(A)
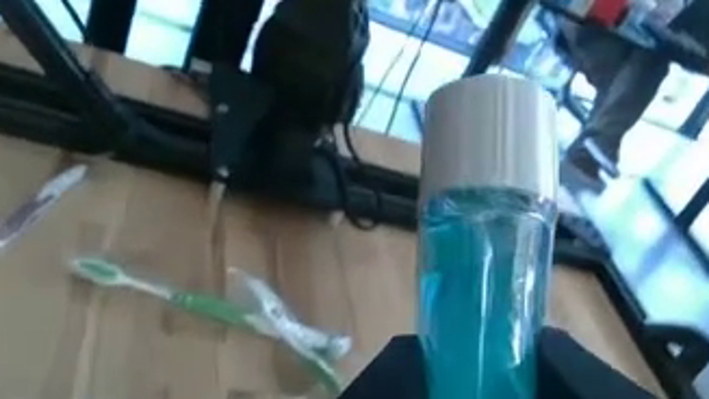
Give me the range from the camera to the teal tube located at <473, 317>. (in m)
The depth is 0.089m.
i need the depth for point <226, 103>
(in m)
Around 0.670m.
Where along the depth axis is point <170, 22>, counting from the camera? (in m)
Looks like 0.918m.
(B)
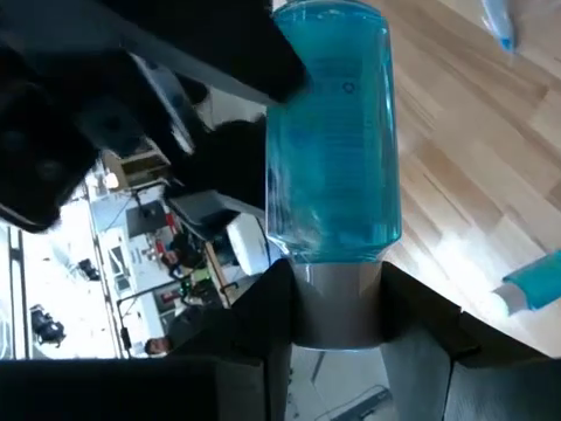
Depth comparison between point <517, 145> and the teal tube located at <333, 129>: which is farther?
That's point <517, 145>.
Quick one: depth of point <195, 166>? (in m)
About 0.186m.
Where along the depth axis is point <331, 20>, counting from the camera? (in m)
The depth is 0.102m.
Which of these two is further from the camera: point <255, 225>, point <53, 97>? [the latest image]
That's point <255, 225>.
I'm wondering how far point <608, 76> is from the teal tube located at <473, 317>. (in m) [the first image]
It comes to 3.292m.
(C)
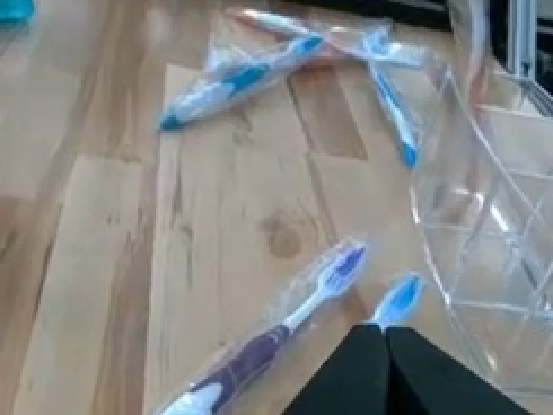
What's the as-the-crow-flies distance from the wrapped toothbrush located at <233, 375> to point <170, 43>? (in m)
About 0.351m apart.
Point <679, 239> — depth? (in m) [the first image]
Depth: 3.204m.
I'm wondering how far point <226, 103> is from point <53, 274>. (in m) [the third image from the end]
Approximately 0.261m.
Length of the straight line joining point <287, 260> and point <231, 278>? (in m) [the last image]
Somewhere around 0.036m.
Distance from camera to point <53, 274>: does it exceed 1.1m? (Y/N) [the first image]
N
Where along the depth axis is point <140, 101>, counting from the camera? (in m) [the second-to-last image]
The depth is 0.156m.
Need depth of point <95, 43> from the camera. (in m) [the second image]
I'd estimate 0.106m.
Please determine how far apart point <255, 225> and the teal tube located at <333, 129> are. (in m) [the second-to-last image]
It comes to 0.471m.
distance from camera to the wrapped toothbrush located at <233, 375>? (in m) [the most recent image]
0.295m.
